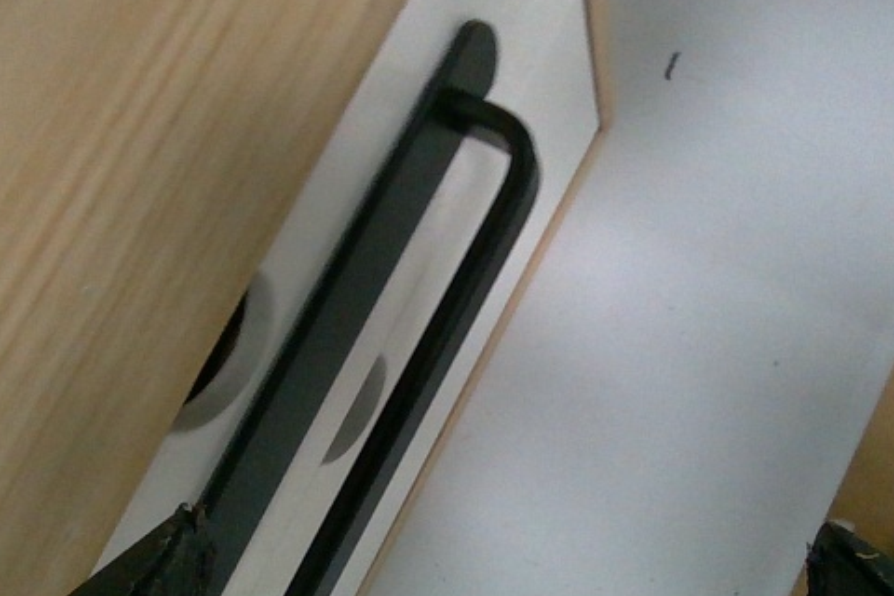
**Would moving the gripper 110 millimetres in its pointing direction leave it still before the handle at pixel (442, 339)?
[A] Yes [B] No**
B

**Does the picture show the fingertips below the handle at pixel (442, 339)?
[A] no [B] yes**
B

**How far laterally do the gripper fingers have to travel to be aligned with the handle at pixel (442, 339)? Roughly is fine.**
6 millimetres left.

